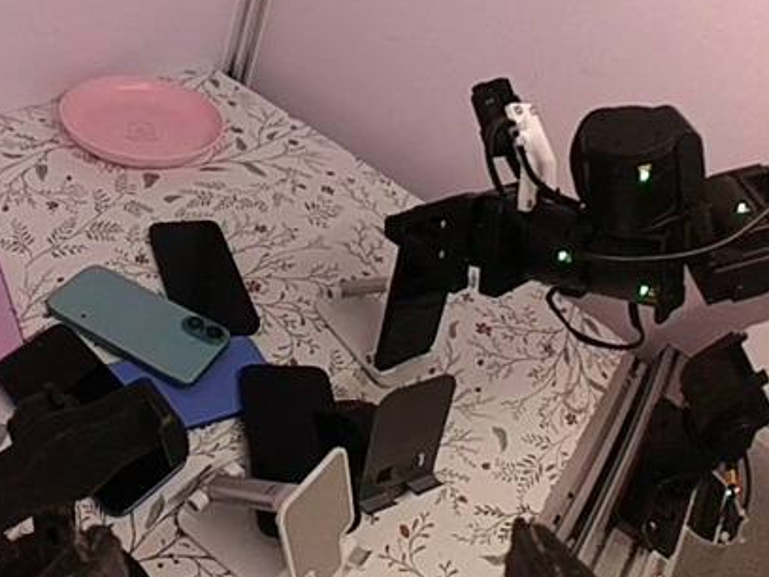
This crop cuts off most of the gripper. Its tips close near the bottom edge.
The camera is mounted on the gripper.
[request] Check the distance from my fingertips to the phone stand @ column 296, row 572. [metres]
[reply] 0.271 metres.
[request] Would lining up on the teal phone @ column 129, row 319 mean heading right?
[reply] No.
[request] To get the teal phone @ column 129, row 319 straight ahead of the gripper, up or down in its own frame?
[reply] Down.
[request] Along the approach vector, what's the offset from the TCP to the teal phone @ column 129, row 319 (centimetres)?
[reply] 35.5 centimetres.
